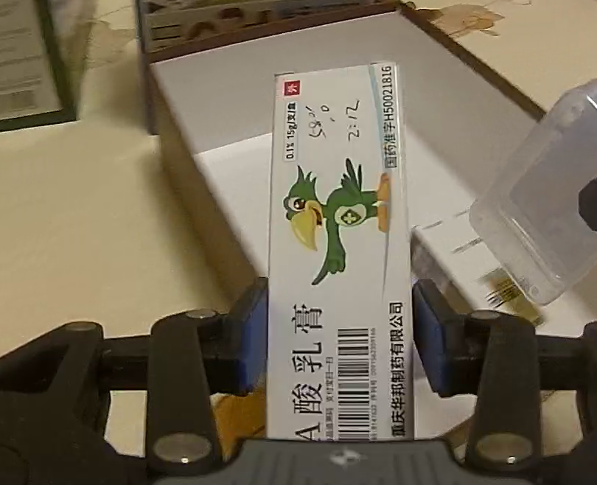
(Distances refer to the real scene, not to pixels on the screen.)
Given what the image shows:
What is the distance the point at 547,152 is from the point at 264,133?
35.4cm

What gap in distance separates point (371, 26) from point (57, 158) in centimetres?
32.2

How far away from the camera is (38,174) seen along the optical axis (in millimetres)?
472

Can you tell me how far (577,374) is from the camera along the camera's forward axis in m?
0.089

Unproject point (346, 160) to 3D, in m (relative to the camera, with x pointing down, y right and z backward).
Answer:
(-0.022, 0.013, -0.146)

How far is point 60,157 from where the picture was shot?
1.599 feet

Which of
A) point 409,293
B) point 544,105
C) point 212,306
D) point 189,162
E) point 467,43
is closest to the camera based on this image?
point 409,293

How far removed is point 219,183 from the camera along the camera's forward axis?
18.60 inches

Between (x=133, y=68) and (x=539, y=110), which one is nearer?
(x=539, y=110)

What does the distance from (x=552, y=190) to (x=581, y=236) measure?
0.021 metres

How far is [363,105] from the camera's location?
0.148 metres

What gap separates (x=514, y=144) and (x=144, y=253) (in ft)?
1.003

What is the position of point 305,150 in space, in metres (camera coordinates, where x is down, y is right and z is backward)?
(-0.025, 0.002, -0.150)

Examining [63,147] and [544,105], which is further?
[544,105]

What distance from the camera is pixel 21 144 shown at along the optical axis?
1.635 feet

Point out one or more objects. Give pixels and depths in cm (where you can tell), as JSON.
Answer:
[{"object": "case", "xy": [572, 190]}, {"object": "cream table", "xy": [27, 220], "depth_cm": 43.8}, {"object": "open shallow box", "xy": [183, 146], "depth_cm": 35.1}, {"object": "long white ointment carton", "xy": [337, 248], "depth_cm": 14.1}, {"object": "green-and-white box", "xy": [5, 12], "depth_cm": 41.4}]

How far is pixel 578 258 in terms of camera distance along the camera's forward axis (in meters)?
0.189

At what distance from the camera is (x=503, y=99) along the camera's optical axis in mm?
399
